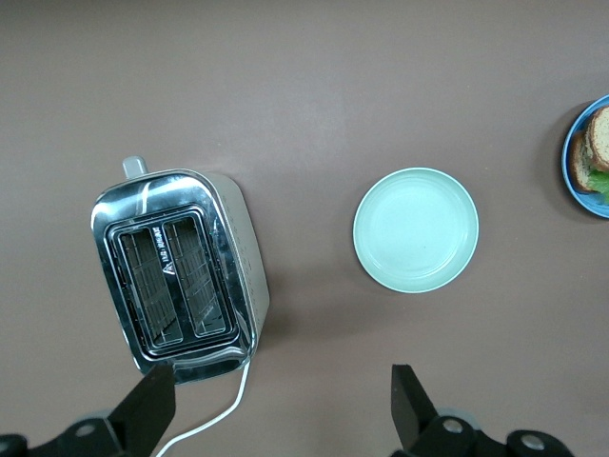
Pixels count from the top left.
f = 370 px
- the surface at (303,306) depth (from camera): 61.3 cm.
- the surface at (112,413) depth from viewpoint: 11.7 cm.
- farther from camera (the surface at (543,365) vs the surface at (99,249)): The surface at (543,365).
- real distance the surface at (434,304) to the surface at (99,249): 50.0 cm.
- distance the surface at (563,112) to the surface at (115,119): 70.2 cm.
